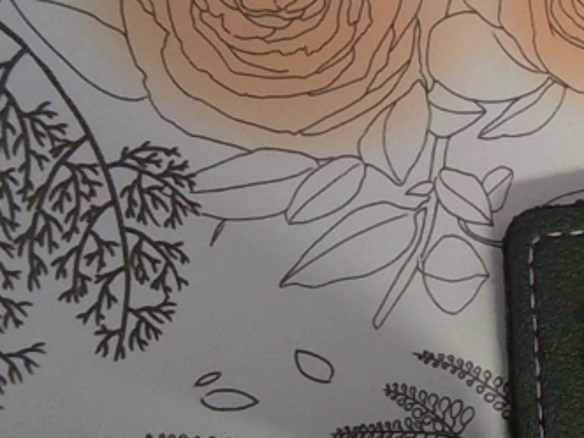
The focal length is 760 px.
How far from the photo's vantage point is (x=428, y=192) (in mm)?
94

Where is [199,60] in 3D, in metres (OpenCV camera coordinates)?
(-0.010, -0.018, 0.089)

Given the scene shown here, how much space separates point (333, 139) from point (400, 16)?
0.057ft

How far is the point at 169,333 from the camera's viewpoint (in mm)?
90

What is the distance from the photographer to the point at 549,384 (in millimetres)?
96

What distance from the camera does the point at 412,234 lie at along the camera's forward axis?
3.69 inches

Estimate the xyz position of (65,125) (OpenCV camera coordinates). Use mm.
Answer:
(-23, -10, 87)

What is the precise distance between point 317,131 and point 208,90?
13 mm

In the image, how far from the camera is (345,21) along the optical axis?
0.09m

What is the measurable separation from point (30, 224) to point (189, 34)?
26mm

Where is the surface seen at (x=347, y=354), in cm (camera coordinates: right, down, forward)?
(0.7, 1.6, 9.3)

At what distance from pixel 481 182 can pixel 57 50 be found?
5.0 cm

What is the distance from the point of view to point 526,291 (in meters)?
0.10

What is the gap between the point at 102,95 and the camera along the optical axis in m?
0.09

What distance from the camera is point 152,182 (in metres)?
0.09

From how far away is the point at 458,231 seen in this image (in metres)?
0.10

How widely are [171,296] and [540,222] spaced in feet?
0.15

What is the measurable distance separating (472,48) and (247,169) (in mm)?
32
